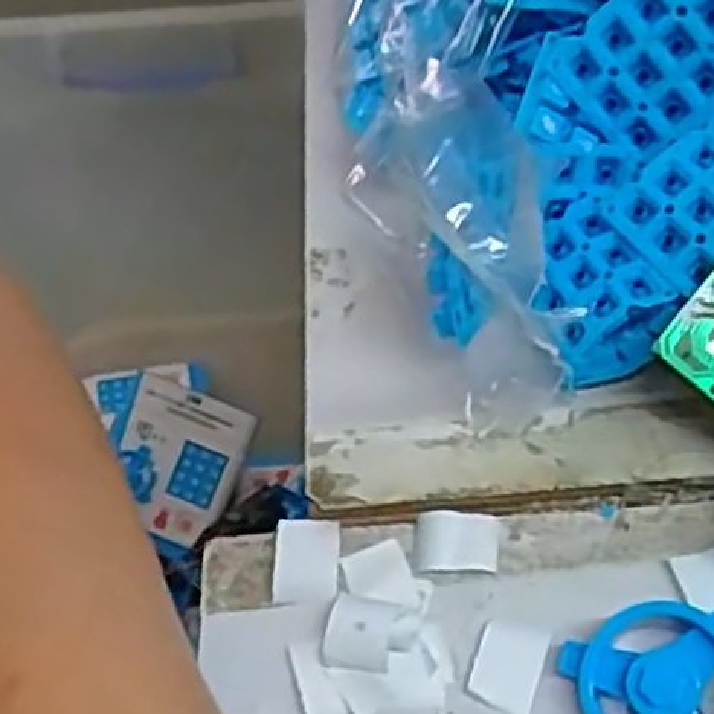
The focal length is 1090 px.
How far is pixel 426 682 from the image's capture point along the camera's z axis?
0.320 metres

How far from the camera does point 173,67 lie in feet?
3.516

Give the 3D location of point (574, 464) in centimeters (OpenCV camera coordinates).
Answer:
(7.0, 3.5, 34.6)

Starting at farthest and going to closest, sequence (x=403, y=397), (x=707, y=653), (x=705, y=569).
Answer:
(x=403, y=397)
(x=705, y=569)
(x=707, y=653)

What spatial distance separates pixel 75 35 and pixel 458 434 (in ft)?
2.529

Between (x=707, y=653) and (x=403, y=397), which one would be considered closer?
(x=707, y=653)

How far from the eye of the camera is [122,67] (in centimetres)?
106.4

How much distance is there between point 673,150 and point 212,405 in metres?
0.769

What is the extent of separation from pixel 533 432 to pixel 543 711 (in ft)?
0.299

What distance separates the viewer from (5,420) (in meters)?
0.303

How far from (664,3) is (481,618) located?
0.668 ft

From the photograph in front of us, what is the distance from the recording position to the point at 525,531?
0.348 m

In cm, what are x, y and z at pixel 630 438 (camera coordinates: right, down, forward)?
(9.0, 2.7, 35.1)

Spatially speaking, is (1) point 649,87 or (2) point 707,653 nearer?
(2) point 707,653

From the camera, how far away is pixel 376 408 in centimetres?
37.3

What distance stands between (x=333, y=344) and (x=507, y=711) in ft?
0.480

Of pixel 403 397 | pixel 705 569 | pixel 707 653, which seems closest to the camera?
pixel 707 653

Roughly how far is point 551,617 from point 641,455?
0.061 m

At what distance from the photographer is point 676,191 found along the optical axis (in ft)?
1.126

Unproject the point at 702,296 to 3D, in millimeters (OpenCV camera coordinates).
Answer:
(106, -19, 327)

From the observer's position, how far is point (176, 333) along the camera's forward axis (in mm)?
1307

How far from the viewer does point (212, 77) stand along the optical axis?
1092mm
